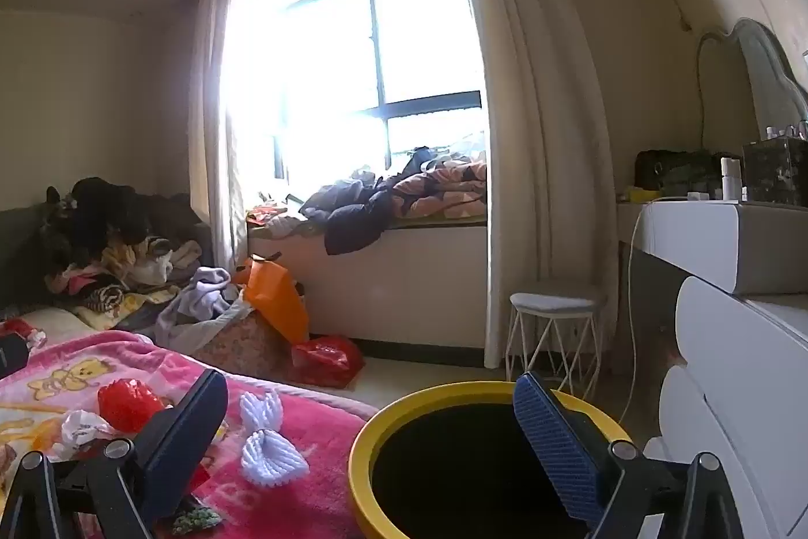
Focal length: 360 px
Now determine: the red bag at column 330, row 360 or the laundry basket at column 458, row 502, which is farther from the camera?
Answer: The red bag
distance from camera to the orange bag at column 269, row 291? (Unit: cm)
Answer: Approximately 158.4 centimeters
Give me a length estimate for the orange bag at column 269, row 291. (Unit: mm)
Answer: Approximately 409 millimeters
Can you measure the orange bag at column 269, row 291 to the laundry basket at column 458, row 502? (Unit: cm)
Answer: Approximately 135.6 centimeters
